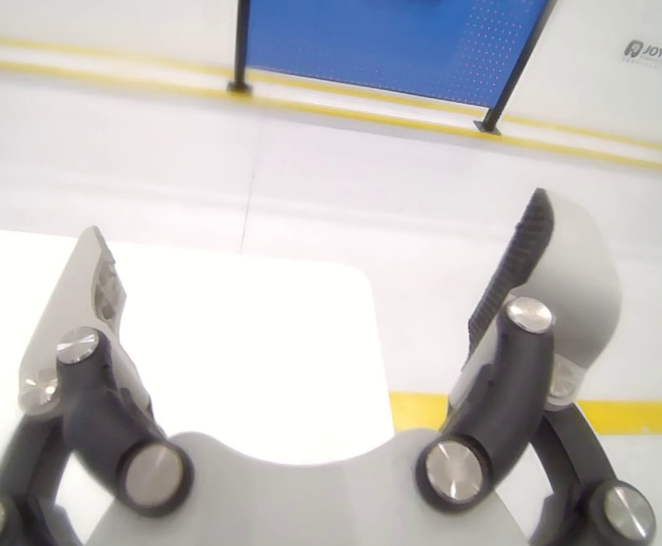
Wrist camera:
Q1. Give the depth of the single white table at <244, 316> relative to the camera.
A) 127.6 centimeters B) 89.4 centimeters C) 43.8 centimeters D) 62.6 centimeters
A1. C

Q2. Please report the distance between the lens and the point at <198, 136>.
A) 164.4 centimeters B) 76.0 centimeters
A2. A

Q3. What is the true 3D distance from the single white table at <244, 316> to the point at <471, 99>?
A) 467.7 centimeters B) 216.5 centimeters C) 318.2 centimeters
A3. B

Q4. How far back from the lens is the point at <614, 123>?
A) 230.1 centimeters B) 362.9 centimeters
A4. A

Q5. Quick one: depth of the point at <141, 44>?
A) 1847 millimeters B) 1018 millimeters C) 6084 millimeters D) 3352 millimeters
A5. A

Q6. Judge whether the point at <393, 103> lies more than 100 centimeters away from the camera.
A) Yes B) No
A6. A

